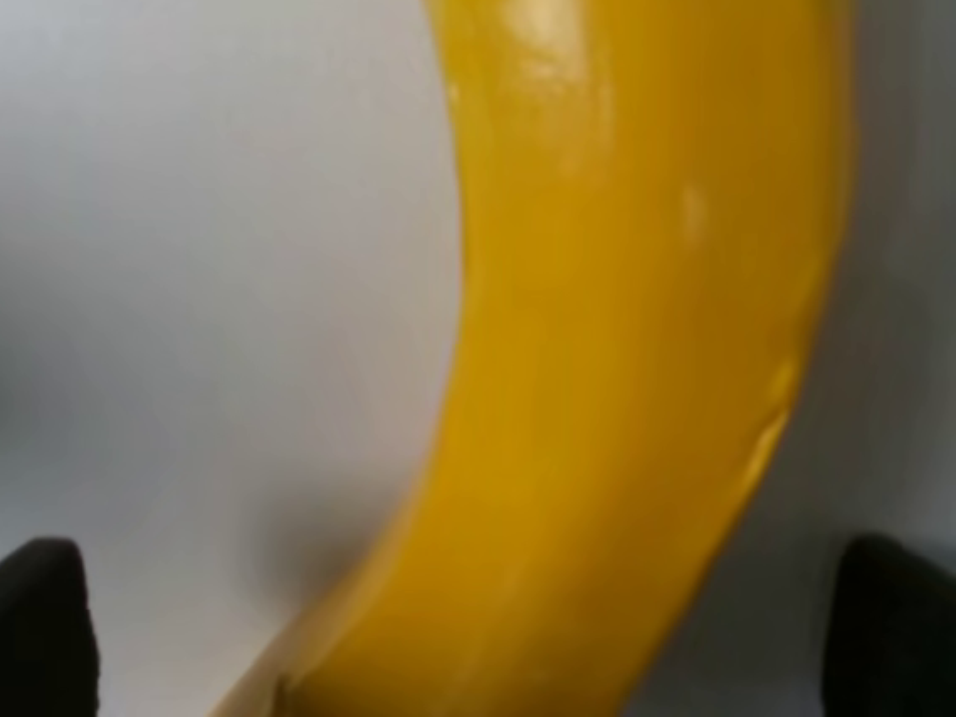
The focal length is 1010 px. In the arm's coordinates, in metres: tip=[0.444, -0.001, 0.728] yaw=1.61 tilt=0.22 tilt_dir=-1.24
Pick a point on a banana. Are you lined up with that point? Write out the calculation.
Banana: at (644, 62)
Spot straight below the gripper: (454, 581)
Gap right in the image ≈ 0.016 m
Gap up in the image ≈ 0.063 m
Image right, in the arm's axes = (cos(yaw), sin(yaw)) = (cos(1.61), sin(1.61)) = (-0.039, 0.999)
Image up, in the arm's axes = (-sin(yaw), cos(yaw)) = (-0.999, -0.039)
Move = gap right * image right + gap up * image up = 0.016 * (-0.039, 0.999) + 0.063 * (-0.999, -0.039) = (-0.064, 0.014) m
Target = tip + move = (0.444, -0.001) + (-0.064, 0.014) = (0.380, 0.013) m
Length of the move = sqrt((-0.064)^2 + 0.014^2) = 0.066 m
Lined up (within 0.02 m)? 0.066 >= 0.02, so no
